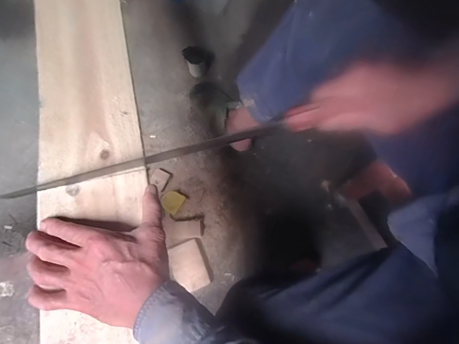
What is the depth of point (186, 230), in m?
0.82
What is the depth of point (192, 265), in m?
0.80
